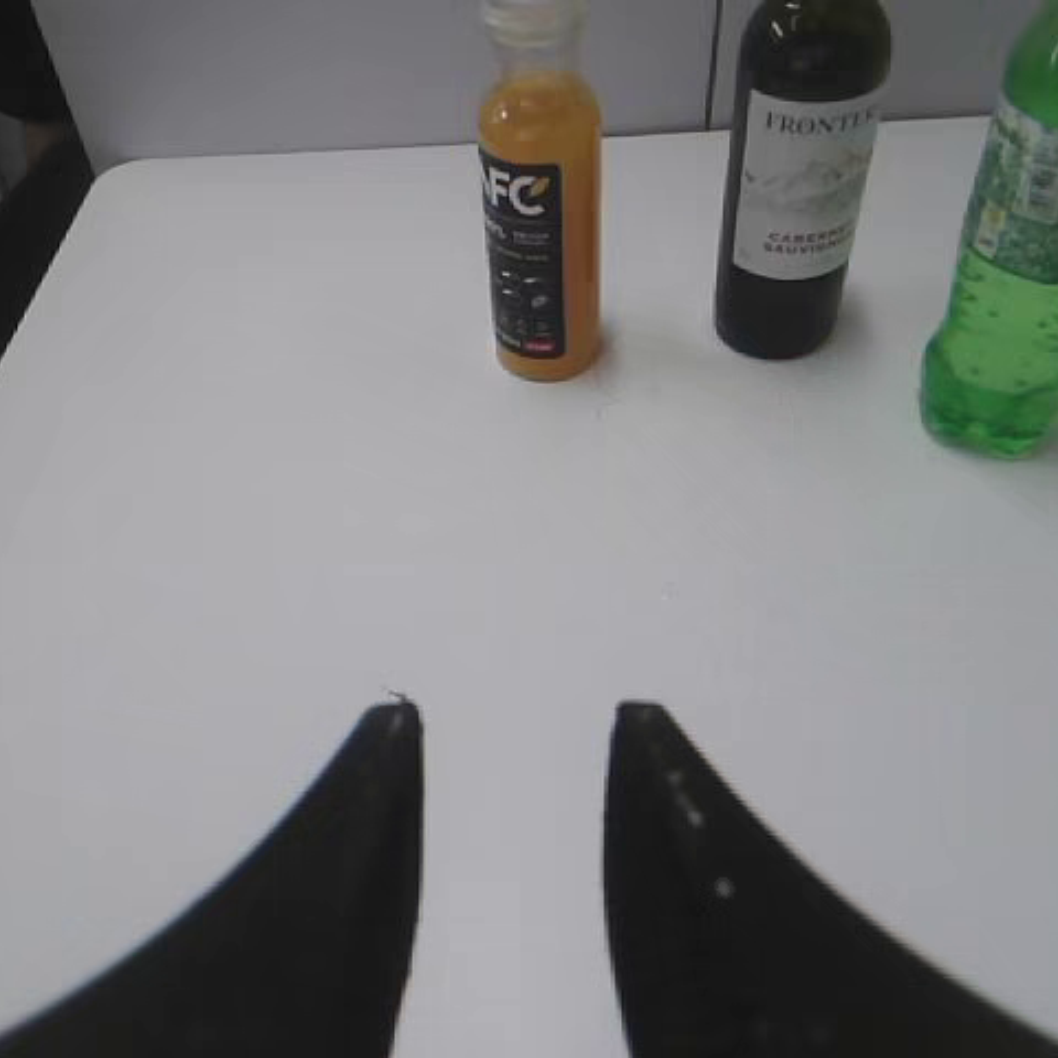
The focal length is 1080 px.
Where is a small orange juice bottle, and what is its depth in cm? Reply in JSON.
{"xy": [541, 122], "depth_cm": 43.1}
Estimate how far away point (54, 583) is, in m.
0.456
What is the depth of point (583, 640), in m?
0.424
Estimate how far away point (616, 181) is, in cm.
65.7
